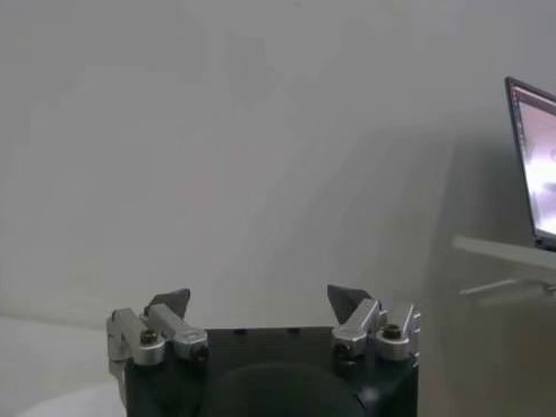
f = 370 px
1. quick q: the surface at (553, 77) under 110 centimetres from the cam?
Yes
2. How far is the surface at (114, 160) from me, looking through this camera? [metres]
Approximately 0.465 metres
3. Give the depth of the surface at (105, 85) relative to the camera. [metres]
Approximately 0.460 metres
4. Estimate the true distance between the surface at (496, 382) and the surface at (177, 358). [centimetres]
Approximately 73.1 centimetres
